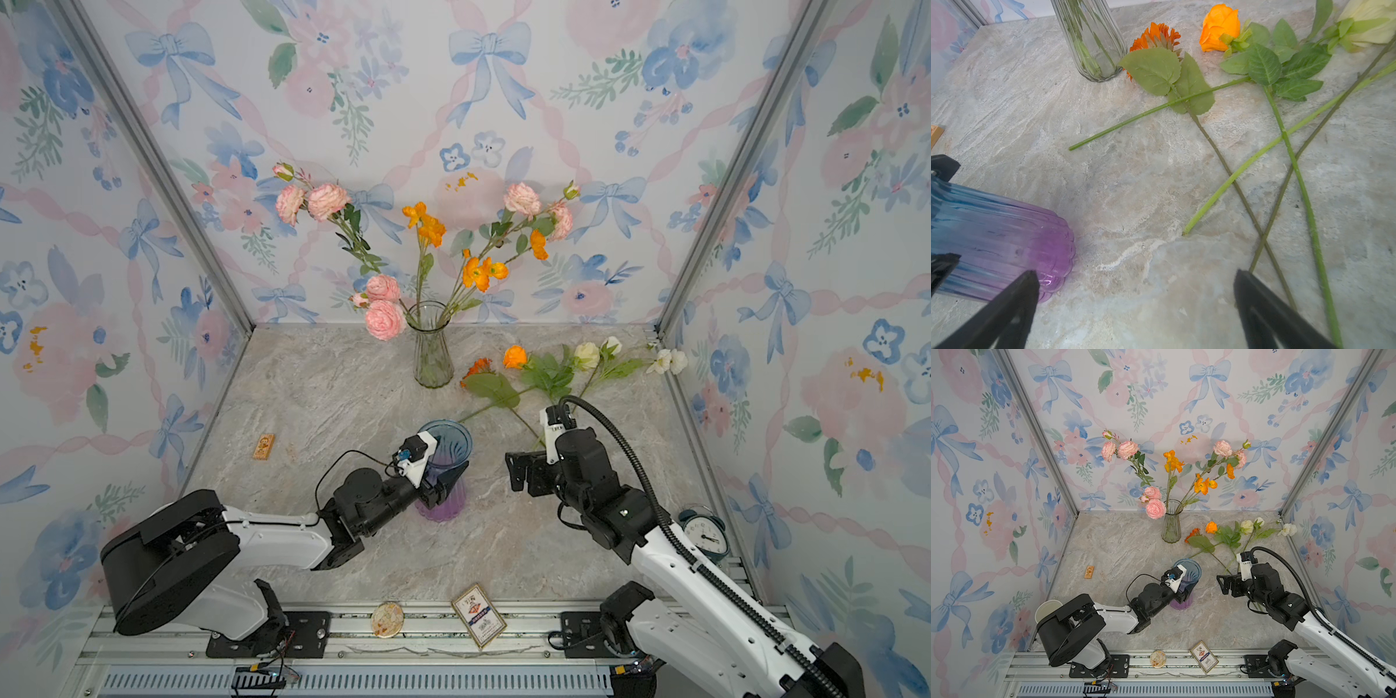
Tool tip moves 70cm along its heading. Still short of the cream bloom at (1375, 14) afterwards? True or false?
False
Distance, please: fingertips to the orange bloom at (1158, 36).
About 33.4cm
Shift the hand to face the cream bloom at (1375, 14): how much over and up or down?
Right 31.2cm, then up 13.0cm
